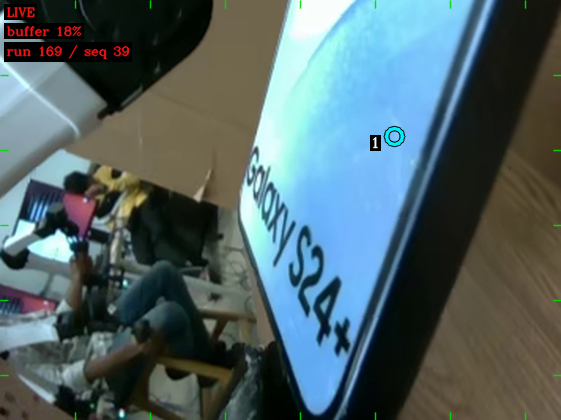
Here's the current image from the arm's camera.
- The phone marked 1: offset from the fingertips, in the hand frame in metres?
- Right: 0.010 meters; up: 0.055 meters; back: 0.022 meters
